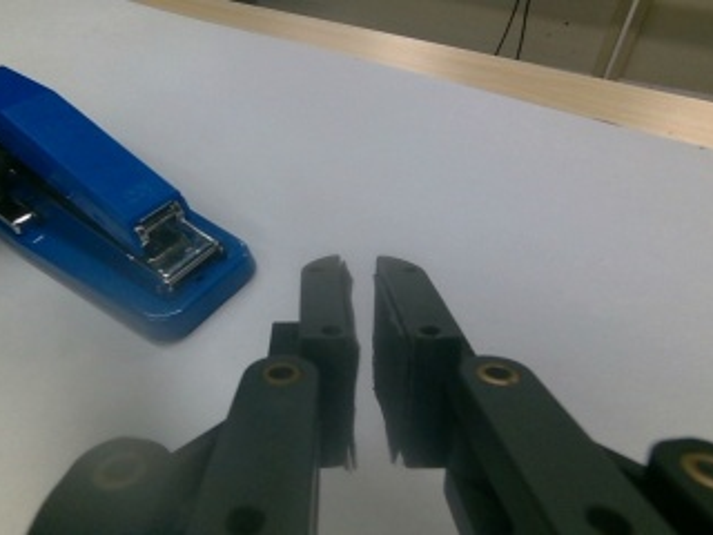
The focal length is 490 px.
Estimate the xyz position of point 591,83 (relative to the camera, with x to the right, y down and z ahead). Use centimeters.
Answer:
(15.9, -12.5, 34.3)

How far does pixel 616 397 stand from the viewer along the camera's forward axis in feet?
0.496

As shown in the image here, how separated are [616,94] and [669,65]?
1.075 m

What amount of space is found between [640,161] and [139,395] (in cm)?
24.1

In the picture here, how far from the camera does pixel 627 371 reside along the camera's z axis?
158 mm

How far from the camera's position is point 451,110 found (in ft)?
0.901

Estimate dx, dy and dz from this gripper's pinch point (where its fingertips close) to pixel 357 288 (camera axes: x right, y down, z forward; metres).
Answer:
(0.001, -0.001, 0.067)

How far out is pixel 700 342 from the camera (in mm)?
166

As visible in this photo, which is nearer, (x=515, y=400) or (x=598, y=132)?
(x=515, y=400)

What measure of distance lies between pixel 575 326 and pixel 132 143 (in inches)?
8.92

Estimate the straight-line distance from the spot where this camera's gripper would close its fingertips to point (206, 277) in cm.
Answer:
7.5

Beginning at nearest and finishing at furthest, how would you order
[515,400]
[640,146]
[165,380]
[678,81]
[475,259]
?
[515,400]
[165,380]
[475,259]
[640,146]
[678,81]

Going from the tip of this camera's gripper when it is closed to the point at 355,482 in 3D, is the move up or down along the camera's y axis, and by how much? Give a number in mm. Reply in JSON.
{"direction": "down", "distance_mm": 50}

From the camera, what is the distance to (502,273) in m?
0.187

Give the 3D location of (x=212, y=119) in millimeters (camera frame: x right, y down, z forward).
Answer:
(-81, -84, 267)

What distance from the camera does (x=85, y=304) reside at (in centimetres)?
17.1

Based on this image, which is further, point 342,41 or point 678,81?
point 678,81

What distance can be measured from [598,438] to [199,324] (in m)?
0.128

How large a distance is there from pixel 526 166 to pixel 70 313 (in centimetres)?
20.8

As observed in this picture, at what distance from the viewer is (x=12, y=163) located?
183mm

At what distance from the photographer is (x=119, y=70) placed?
31.4 cm

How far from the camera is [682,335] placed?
0.552 feet

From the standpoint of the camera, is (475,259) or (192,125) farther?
(192,125)

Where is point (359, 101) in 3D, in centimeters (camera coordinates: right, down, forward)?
(0.1, -9.6, 28.2)

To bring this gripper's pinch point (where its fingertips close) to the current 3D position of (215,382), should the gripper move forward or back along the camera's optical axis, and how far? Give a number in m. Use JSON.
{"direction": "forward", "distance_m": 0.038}

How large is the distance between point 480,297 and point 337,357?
0.119m

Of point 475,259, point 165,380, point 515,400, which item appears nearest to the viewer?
point 515,400
